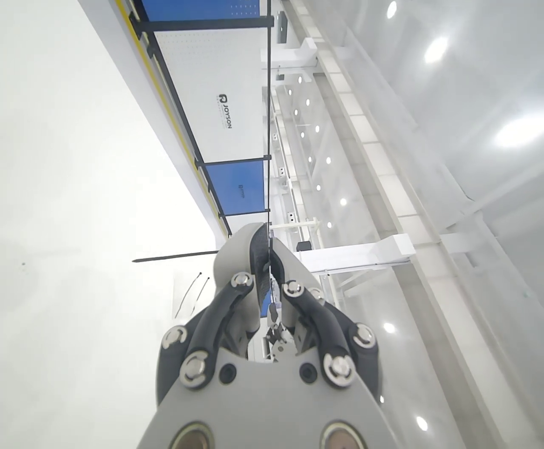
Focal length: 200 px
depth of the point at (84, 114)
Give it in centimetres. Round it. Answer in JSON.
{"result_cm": 21}
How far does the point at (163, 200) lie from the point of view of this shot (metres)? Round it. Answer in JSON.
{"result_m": 0.41}
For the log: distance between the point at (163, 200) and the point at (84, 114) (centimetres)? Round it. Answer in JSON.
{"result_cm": 21}
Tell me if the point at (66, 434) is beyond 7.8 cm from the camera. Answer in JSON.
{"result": true}
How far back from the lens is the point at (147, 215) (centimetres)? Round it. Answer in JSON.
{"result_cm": 35}
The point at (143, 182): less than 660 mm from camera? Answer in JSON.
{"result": true}
